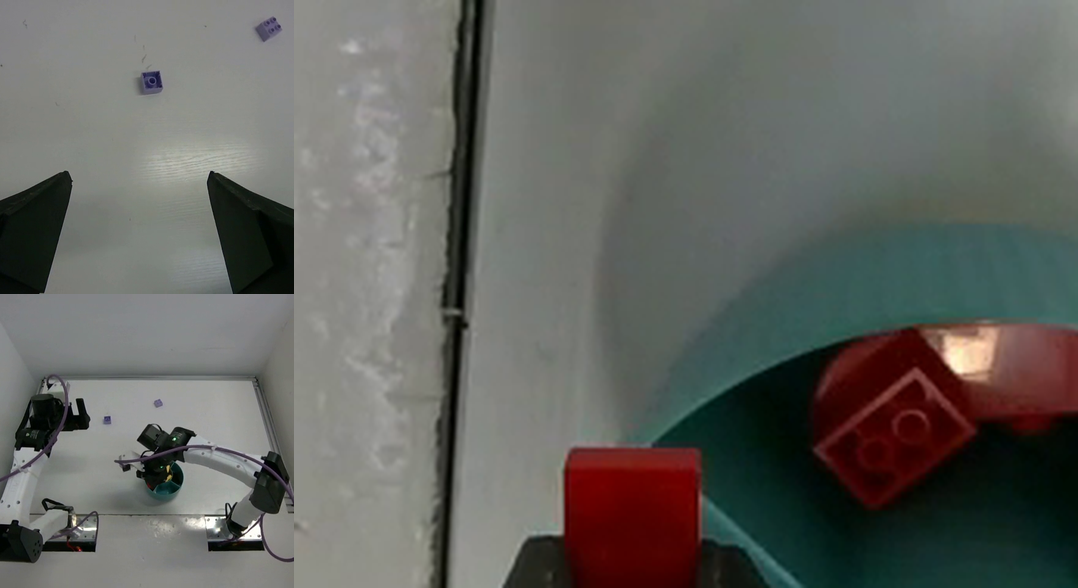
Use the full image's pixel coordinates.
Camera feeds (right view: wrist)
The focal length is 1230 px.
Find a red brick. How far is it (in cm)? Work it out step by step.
Location: (634, 530)
Opposite edges: (566, 555), (697, 555)
Span in the image = 697 - 566 = 131 px
Actual span ~ 1.5 cm
Distance from the camera = focal length * actual span / span in the image = 1230 * 1.5 / 131 = 14.1 cm
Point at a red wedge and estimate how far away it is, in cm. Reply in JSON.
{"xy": [1014, 381], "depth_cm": 21.3}
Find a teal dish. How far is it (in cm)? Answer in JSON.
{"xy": [1045, 266], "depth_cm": 20.6}
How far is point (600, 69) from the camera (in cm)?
26.6
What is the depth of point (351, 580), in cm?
32.0
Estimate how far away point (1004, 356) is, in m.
0.211
